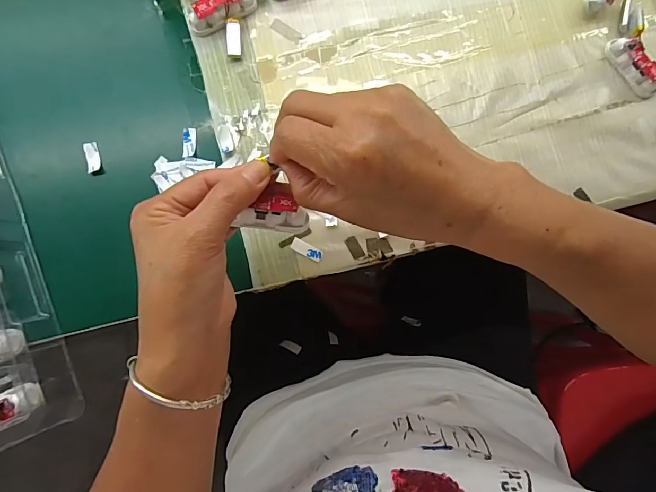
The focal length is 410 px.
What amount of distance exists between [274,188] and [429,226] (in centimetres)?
10.6

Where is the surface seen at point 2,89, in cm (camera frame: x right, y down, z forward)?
(-27.4, -13.3, 36.2)

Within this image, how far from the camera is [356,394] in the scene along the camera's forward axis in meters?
0.41

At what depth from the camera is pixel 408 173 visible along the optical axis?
0.20 meters

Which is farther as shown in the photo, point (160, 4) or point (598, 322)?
point (160, 4)

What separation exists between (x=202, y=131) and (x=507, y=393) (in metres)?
0.40

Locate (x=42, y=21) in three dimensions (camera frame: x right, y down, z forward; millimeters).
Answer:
(-251, -199, 373)

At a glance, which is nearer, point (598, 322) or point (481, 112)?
point (598, 322)

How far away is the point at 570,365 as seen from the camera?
618 mm

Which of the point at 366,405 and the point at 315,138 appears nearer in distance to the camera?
the point at 315,138

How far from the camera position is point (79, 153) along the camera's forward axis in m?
0.36

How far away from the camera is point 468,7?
36.4 cm

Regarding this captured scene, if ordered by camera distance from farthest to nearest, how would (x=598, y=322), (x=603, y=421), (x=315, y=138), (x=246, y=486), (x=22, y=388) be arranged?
(x=603, y=421) > (x=246, y=486) > (x=22, y=388) > (x=598, y=322) > (x=315, y=138)

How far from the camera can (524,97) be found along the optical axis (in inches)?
14.01

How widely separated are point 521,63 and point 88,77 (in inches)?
15.28

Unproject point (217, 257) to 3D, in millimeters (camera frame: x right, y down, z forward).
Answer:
(-64, 6, 244)

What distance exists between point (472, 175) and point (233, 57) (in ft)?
0.84

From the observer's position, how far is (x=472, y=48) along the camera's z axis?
36.1 centimetres

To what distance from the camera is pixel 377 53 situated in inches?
14.26

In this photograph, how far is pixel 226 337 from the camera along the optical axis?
0.903ft

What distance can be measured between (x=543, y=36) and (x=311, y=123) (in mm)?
297

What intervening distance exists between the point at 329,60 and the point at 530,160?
0.20m

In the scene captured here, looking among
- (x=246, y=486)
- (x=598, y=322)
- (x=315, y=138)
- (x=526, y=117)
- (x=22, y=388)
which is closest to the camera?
(x=315, y=138)
